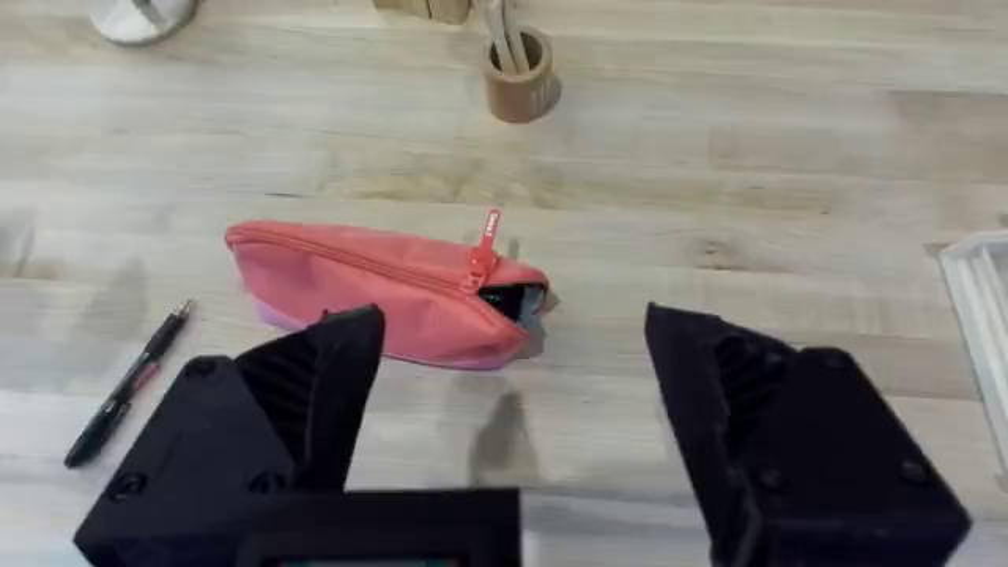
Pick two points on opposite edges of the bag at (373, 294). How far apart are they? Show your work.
True span ≈ 23.0 cm
Edges: (255, 300), (548, 287)
Apparent span = √((548 − 255)² + (300 − 287)²) = 293 px
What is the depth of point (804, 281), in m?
0.454
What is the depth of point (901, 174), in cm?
48.2
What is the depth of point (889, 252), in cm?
45.9
